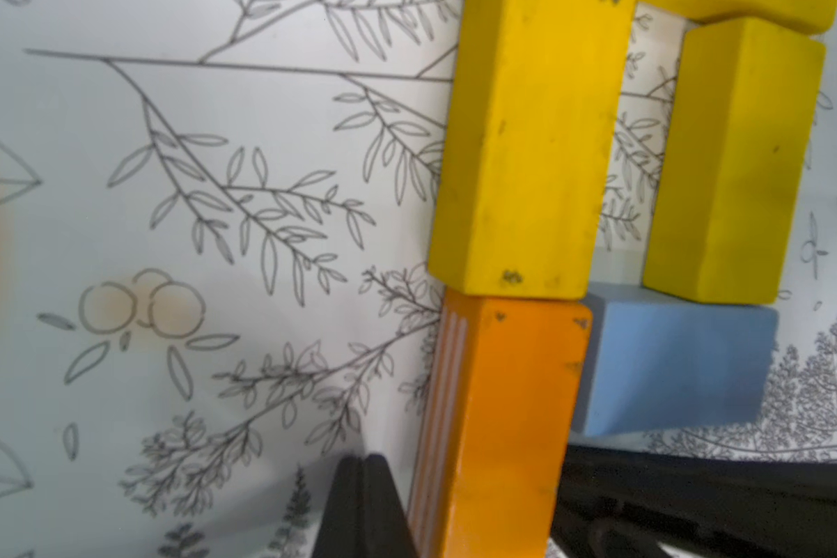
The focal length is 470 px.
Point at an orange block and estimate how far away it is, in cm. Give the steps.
Position in the image: (498, 448)
Edges: (419, 449), (559, 476)
Span in pixels = √((559 − 419)² + (476 − 449)²) = 143 px
Real span ≈ 2.8 cm
Distance from the camera = focal length × real span / span in pixels = 470 × 2.8 / 143 = 9.2 cm
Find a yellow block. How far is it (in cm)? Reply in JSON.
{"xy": [528, 121], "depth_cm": 8.4}
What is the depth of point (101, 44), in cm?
7.2
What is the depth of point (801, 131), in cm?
11.1
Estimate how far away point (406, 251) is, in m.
0.095
